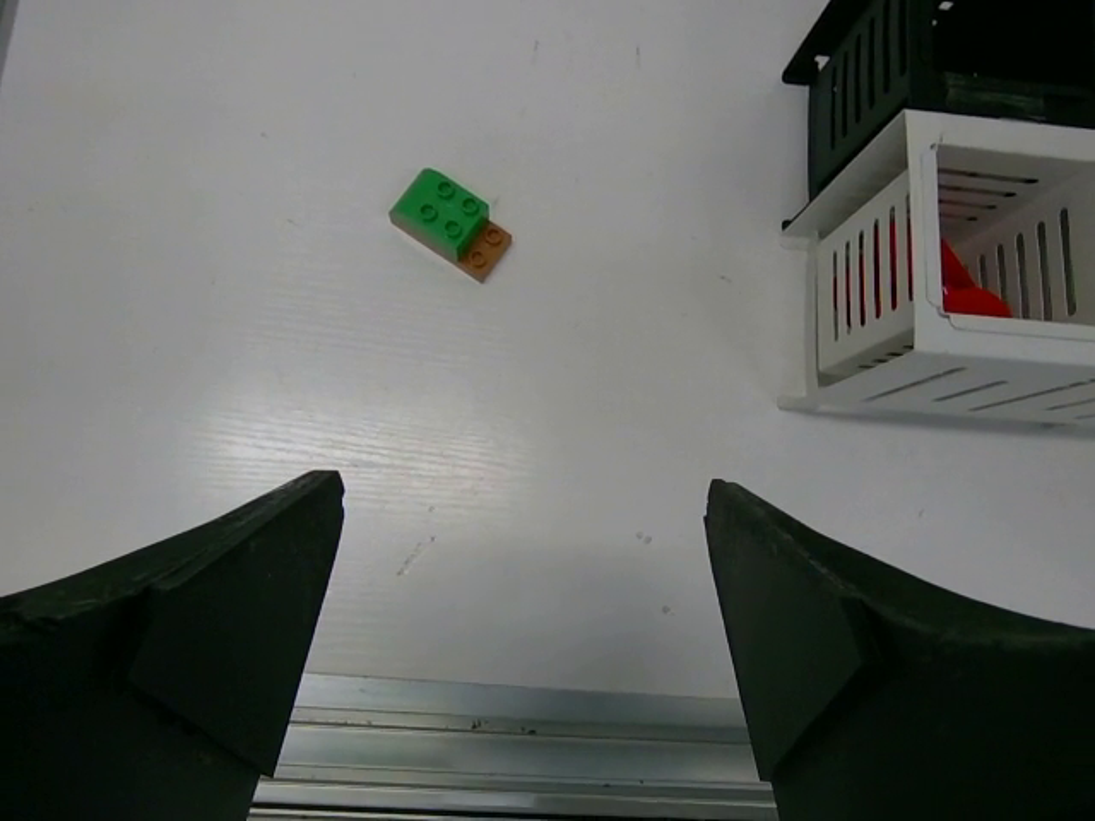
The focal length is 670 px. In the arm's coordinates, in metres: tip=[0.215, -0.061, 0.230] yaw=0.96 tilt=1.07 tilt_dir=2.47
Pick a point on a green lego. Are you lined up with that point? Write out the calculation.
Green lego: at (438, 212)
Where the gripper would land, going straight down: (493, 522)
Error right in the picture ≈ -0.033 m
Error up in the picture ≈ 0.162 m
Picture right, in the arm's axes = (cos(yaw), sin(yaw)) = (cos(0.96), sin(0.96)) = (0.574, 0.819)
Picture up, in the arm's axes = (-sin(yaw), cos(yaw)) = (-0.819, 0.574)
Move = error right × picture right + error up × picture up = -0.033 × (0.574, 0.819) + 0.162 × (-0.819, 0.574) = (-0.152, 0.066) m
New position = tip + move = (0.215, -0.061) + (-0.152, 0.066) = (0.063, 0.005) m
Length of the move = √((-0.152)² + 0.066²) = 0.166 m
Lined up (within 0.02 m)? 0.166 ≥ 0.02, so no
